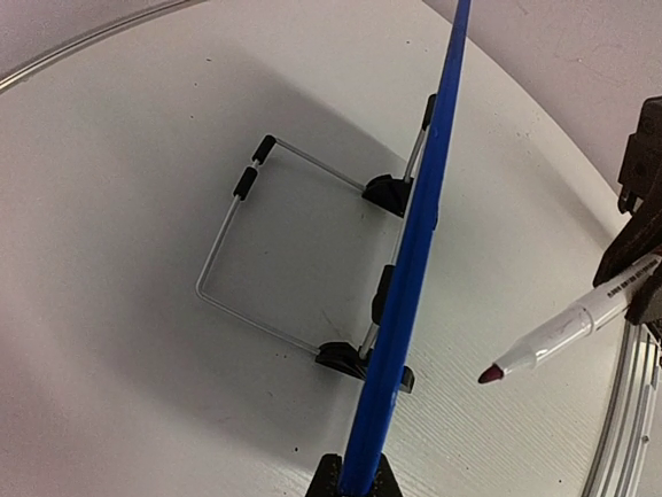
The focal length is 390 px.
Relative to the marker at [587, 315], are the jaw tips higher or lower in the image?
lower

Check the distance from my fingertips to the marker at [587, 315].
7.2 centimetres

